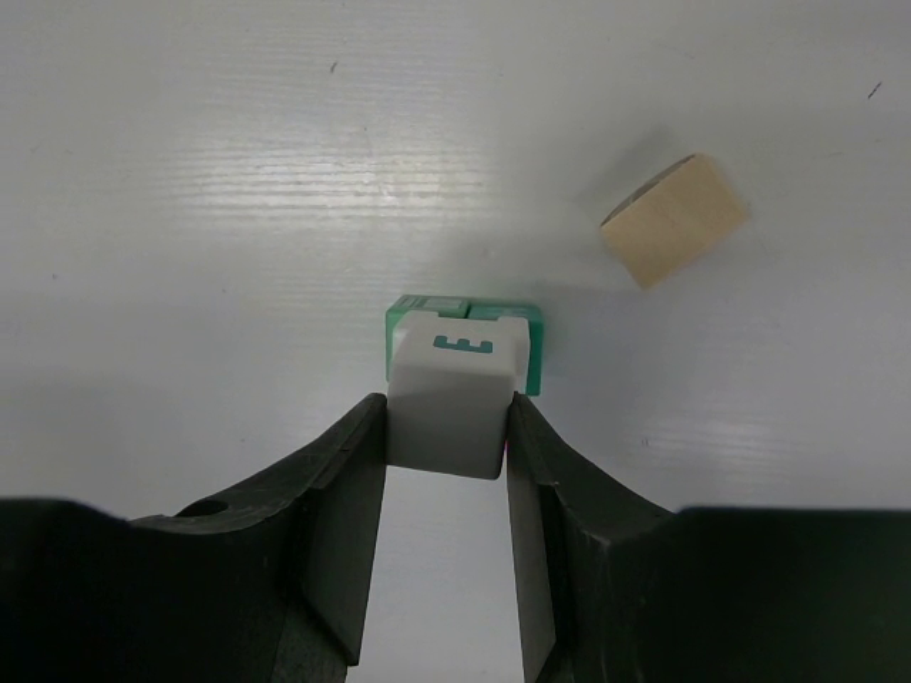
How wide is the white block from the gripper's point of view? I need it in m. 0.030
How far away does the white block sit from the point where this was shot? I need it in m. 0.135
